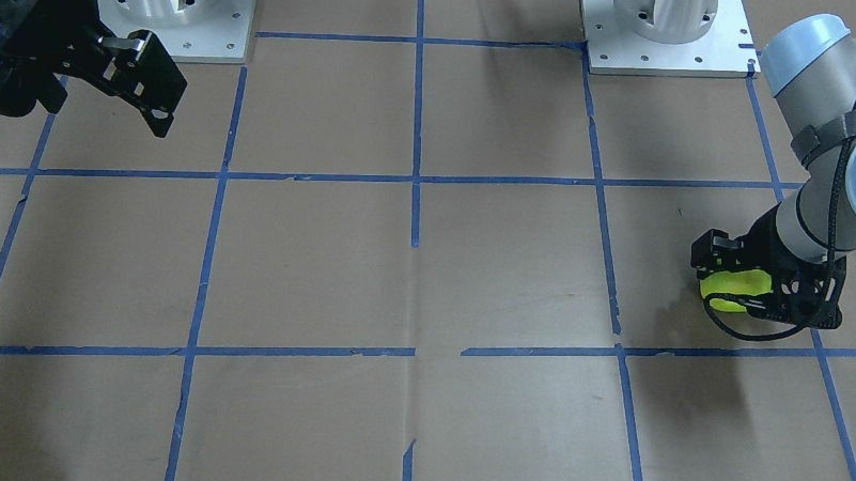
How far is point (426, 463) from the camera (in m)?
0.791
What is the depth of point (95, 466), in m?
0.770
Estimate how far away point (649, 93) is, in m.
1.060
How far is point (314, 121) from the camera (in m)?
1.007
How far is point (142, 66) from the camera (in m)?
0.505
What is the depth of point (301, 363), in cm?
83.7
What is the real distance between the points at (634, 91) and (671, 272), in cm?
29.2
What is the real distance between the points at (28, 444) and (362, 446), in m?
0.347
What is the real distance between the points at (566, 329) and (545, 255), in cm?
10.0
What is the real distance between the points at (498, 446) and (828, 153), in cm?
43.8
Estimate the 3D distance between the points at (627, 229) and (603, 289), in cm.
9.3
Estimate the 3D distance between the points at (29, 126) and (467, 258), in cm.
60.7
